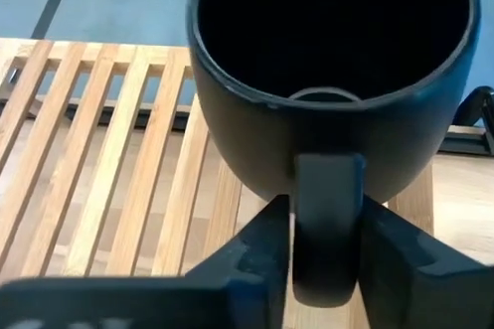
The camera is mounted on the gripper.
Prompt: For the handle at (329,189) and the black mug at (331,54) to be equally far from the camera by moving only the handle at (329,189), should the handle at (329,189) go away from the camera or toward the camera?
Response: away from the camera

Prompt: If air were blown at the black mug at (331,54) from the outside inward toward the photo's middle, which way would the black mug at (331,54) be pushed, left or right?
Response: left

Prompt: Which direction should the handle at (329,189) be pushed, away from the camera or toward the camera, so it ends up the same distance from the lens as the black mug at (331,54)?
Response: away from the camera

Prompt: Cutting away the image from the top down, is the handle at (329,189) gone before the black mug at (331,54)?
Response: no

